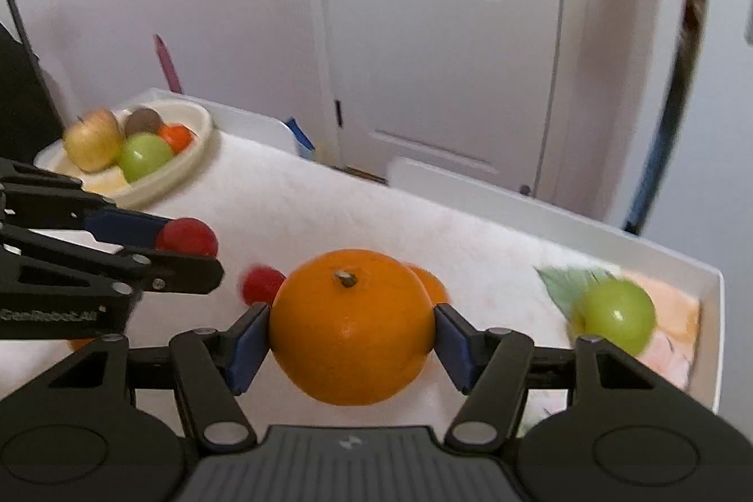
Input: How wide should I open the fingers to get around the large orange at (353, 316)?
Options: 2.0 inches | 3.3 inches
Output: 2.0 inches
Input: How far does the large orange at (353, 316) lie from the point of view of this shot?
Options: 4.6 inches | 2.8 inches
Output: 4.6 inches
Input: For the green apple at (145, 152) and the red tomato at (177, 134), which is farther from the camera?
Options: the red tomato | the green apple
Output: the red tomato
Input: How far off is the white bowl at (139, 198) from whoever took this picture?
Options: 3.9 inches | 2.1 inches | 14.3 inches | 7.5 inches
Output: 14.3 inches
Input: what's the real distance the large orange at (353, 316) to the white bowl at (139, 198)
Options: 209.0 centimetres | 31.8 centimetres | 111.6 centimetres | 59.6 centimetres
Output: 31.8 centimetres
